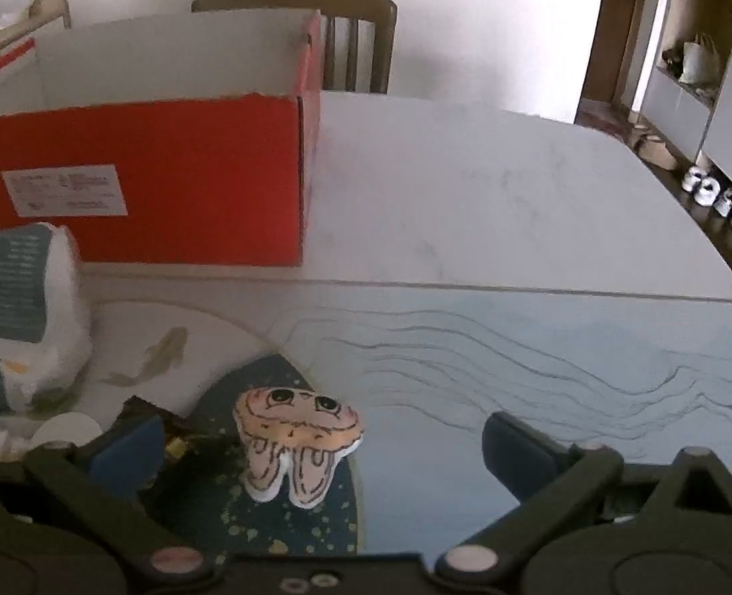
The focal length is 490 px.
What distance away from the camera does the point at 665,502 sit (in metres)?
0.07

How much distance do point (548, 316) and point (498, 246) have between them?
6.6 centimetres

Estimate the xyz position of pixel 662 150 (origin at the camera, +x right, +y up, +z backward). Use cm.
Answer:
(153.8, 75.0, -216.5)

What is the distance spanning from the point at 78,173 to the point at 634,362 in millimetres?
332

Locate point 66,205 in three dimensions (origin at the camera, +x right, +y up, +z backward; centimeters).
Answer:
(-17.3, 5.5, -25.0)

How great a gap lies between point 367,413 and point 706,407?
20.1 centimetres

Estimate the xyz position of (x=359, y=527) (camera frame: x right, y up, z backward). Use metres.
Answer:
(-0.001, -0.092, -0.186)

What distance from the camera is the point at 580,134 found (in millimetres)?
481

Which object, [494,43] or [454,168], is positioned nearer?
[454,168]

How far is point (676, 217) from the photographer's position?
38.5 centimetres

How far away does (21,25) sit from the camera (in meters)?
0.80

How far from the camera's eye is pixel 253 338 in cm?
25.4

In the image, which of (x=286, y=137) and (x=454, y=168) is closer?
(x=286, y=137)

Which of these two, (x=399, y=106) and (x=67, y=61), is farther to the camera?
(x=399, y=106)

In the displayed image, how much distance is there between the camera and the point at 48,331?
0.664ft

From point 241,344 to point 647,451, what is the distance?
218mm

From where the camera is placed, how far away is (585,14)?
0.99 m

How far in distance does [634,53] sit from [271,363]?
308.2cm

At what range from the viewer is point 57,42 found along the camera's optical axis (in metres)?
0.35

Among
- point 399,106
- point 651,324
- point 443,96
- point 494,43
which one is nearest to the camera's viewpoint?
point 651,324

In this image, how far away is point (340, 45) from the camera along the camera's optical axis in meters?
1.02

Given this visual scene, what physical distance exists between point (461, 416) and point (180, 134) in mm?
193

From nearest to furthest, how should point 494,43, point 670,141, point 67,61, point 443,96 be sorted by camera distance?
point 67,61 → point 494,43 → point 443,96 → point 670,141
